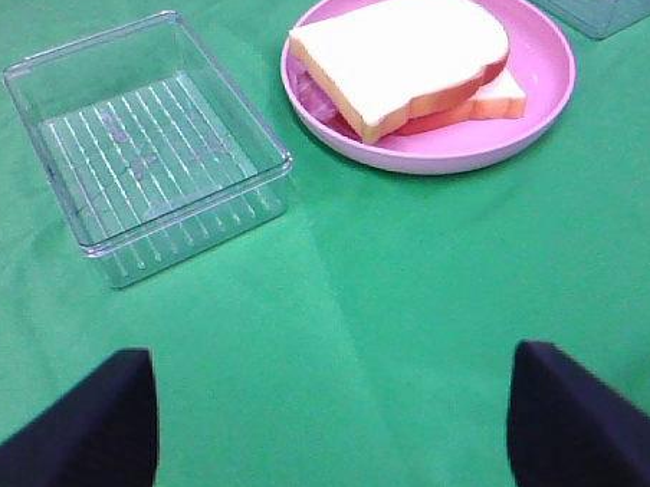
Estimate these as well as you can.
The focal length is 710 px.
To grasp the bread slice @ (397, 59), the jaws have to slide right.
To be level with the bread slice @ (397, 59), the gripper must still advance 39 centimetres.
